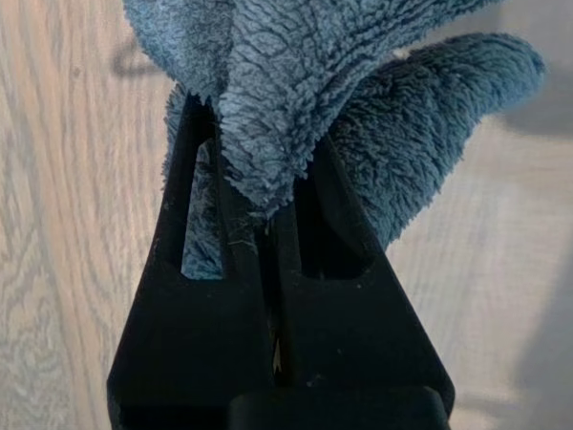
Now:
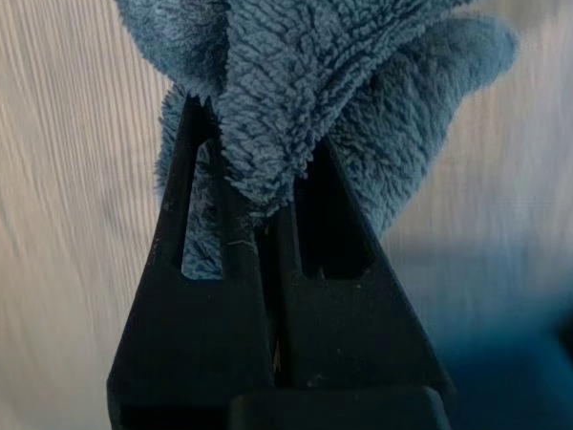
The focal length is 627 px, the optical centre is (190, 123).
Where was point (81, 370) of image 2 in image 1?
out of view
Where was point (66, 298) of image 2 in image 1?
out of view
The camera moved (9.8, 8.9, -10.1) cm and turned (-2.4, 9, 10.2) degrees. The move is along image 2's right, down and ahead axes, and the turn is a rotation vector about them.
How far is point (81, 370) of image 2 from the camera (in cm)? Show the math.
In image 1: out of view, so can't triangulate
Depth by eye ≈ 65.5 cm
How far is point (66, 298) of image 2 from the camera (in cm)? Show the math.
In image 1: out of view, so can't triangulate
Depth by eye ≈ 59.3 cm
